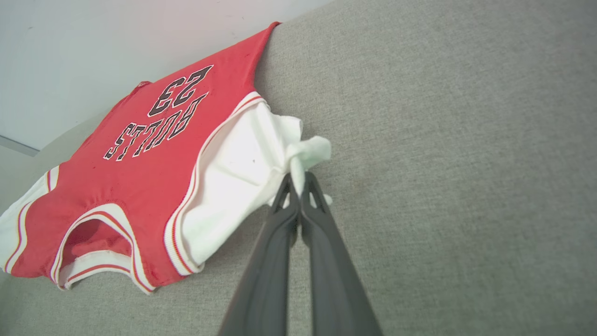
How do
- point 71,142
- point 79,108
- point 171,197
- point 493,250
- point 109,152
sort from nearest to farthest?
point 493,250, point 171,197, point 109,152, point 71,142, point 79,108

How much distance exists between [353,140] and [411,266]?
3.69 inches

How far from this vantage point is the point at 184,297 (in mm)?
172

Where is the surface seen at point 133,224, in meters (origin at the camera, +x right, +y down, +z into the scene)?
(-0.140, 0.050, 0.190)

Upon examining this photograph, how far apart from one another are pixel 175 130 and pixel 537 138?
0.316 m

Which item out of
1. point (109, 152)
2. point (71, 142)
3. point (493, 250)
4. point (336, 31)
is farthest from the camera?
point (71, 142)

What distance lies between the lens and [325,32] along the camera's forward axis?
0.259 m

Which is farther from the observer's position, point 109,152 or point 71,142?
point 71,142

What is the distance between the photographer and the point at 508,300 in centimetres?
10.7

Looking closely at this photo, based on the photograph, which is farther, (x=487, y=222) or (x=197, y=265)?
(x=197, y=265)

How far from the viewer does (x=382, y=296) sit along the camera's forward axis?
129mm

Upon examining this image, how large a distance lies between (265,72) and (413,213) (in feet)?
0.705

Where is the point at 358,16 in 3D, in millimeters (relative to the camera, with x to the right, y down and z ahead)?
(70, -170, 254)

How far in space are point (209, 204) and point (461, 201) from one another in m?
0.160

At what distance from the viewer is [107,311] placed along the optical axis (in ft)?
0.647

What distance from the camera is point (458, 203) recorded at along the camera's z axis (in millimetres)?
133

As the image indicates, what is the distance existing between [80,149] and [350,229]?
0.449 meters

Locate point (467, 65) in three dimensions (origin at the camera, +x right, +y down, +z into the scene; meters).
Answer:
(0.133, -0.078, 0.172)

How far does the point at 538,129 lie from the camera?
13.4 centimetres

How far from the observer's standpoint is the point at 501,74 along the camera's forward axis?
15.9cm

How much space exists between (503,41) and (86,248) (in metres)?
0.424

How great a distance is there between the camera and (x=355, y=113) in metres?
0.187

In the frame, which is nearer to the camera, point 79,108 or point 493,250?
point 493,250
